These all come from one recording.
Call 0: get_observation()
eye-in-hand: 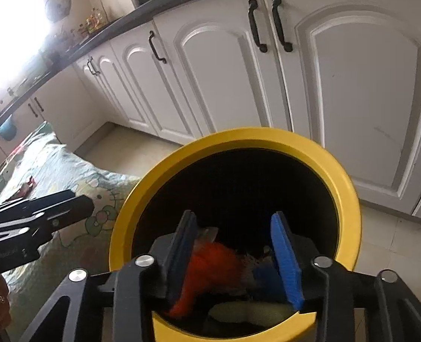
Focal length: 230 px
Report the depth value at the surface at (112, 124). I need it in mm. 1776 millimetres.
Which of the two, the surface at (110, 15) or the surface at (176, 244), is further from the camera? The surface at (110, 15).
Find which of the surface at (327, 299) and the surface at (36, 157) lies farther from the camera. The surface at (36, 157).
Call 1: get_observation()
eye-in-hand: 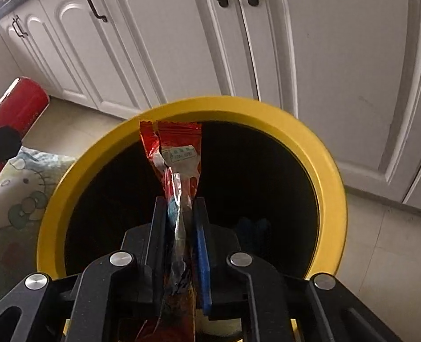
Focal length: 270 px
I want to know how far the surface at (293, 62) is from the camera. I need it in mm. 464 millimetres.
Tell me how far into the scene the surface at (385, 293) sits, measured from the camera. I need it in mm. 497 millimetres.
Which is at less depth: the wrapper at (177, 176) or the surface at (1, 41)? The wrapper at (177, 176).
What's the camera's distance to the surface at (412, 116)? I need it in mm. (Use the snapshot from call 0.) 310 millimetres.
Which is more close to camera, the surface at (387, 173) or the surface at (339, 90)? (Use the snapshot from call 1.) The surface at (339, 90).
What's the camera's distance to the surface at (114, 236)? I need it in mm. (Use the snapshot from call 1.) 317 millimetres.
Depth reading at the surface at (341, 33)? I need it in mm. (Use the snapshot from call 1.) 364 millimetres.
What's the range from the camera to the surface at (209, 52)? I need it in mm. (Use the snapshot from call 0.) 565 millimetres.
